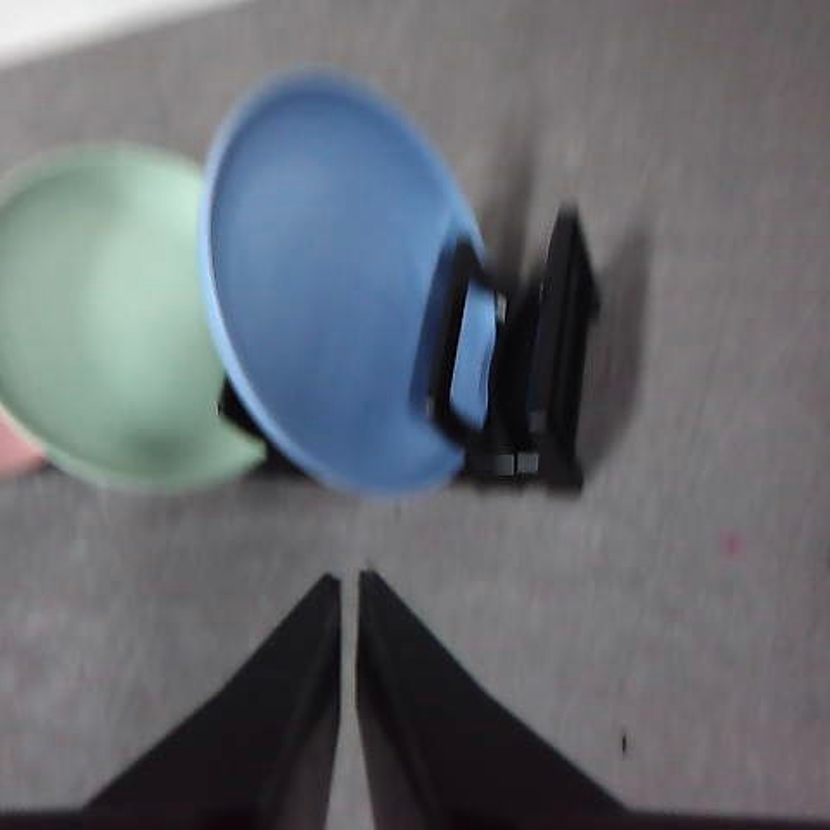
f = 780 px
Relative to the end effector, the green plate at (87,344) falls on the left.
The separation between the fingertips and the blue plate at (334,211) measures 280 mm.
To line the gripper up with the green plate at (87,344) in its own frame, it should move 143 mm to the left and 49 mm down.
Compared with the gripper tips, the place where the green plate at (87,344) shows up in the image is higher.
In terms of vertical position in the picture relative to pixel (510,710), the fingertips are further up.
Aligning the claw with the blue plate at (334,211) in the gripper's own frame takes 6 mm to the left and 27 mm up.
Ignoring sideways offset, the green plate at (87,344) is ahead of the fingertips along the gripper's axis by 313 mm.
